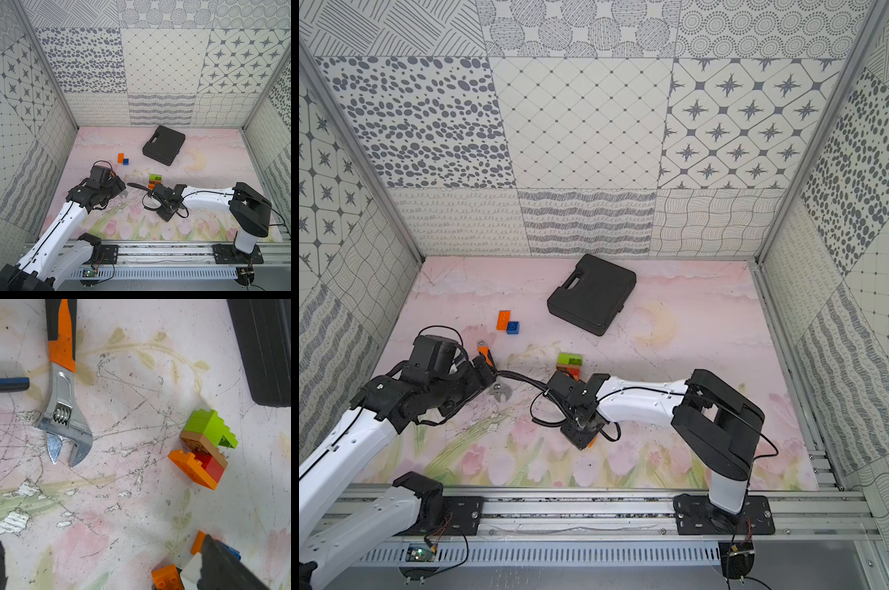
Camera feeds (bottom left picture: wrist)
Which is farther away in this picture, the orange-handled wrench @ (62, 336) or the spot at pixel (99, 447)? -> The spot at pixel (99, 447) is the farther one.
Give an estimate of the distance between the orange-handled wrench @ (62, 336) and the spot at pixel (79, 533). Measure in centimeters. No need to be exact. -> I get 18cm.
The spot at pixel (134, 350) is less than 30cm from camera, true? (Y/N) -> Y.
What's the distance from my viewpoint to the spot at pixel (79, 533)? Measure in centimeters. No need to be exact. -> Somewhere near 23cm.
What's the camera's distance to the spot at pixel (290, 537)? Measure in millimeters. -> 537mm or so.
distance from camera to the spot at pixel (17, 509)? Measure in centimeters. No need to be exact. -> It's 19cm away.
